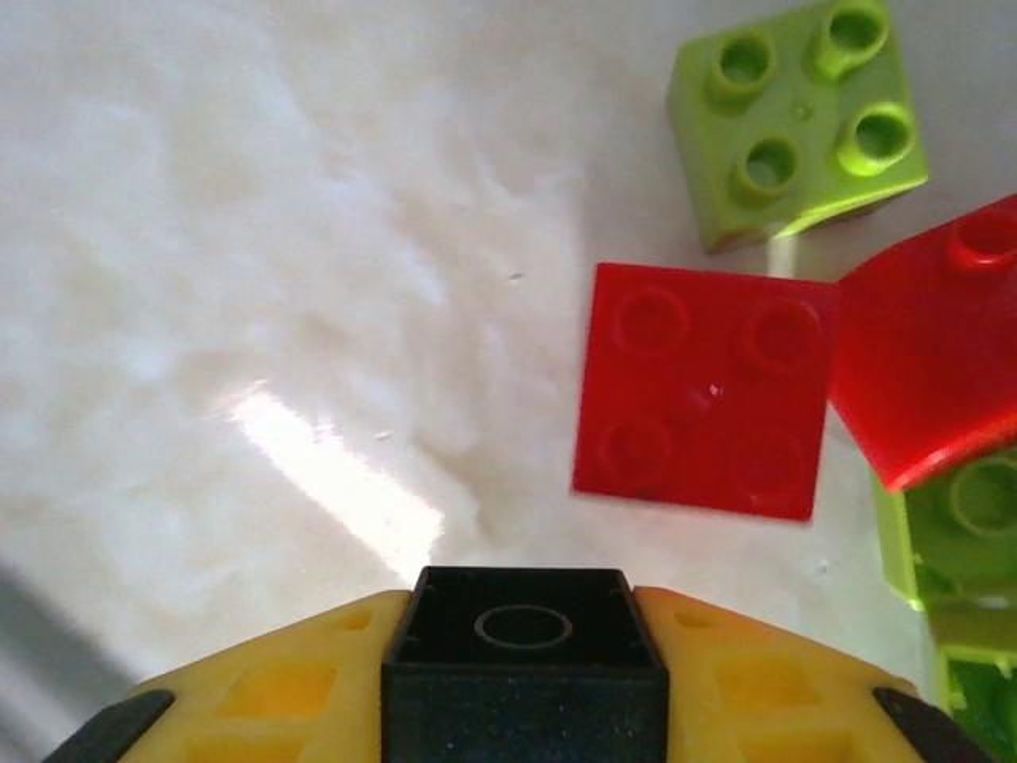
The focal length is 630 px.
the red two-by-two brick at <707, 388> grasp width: 0.030m
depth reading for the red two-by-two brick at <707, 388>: 0.079m
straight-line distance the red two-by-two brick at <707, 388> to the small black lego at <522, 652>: 0.040m
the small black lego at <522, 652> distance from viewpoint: 0.076m
